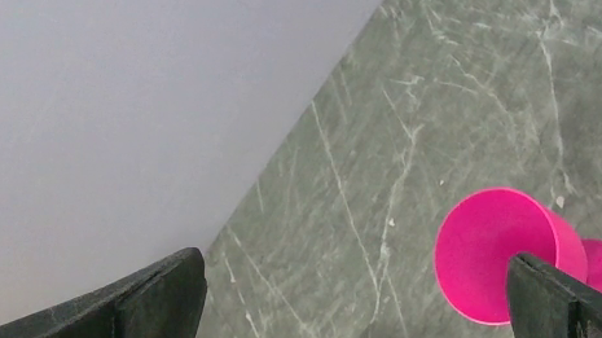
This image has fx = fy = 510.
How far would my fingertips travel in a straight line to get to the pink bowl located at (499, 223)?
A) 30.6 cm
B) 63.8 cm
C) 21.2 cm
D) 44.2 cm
C
